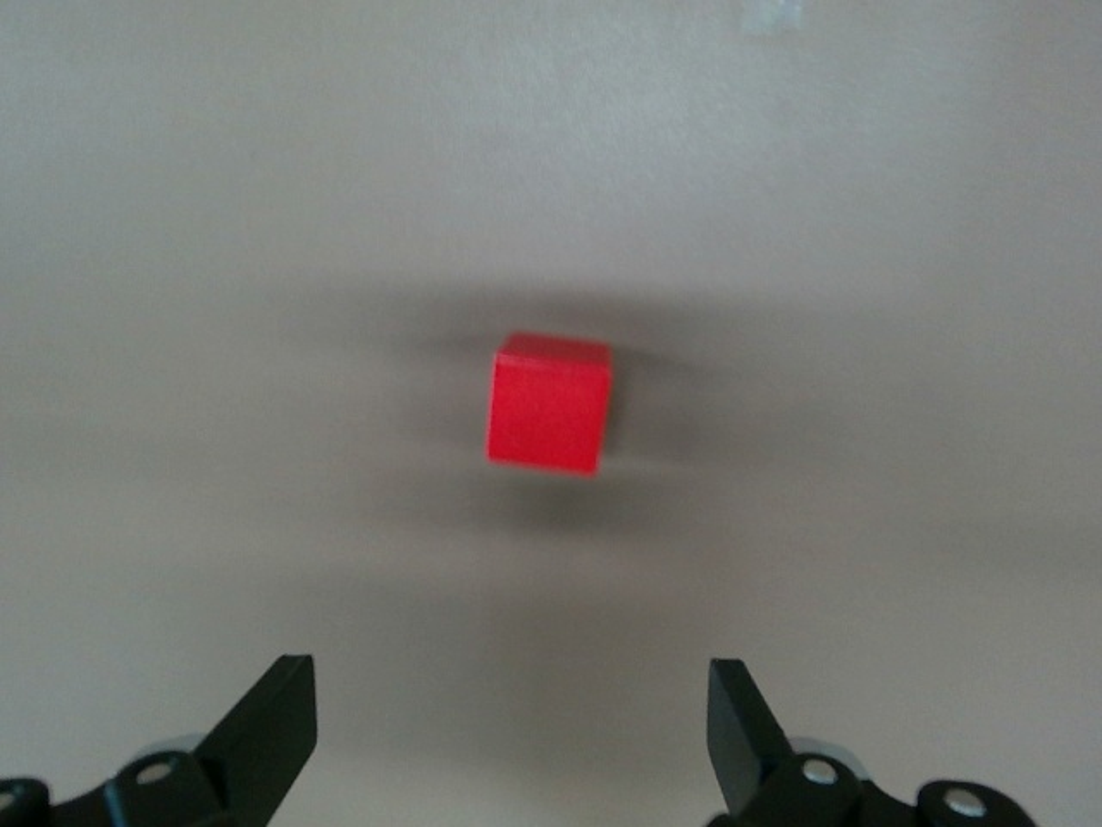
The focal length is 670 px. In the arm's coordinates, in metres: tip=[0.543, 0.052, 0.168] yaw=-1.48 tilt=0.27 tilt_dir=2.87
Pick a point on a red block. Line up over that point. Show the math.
Red block: pixel (553, 404)
Spot straight below the gripper: (561, 464)
Error right in the image ≈ -0.003 m
Error up in the image ≈ 0.027 m
Image right, in the arm's axes = (cos(yaw), sin(yaw)) = (cos(-1.48), sin(-1.48)) = (0.091, -0.996)
Image up, in the arm's axes = (-sin(yaw), cos(yaw)) = (0.996, 0.091)
Move = error right × image right + error up × image up = -0.003 × (0.091, -0.996) + 0.027 × (0.996, 0.091) = (0.027, 0.005) m
New position = tip + move = (0.543, 0.052) + (0.027, 0.005) = (0.570, 0.057) m
Length of the move = √(0.027² + 0.005²) = 0.027 m
Already lined up (within 0.02 m)? 0.027 ≥ 0.02, so no
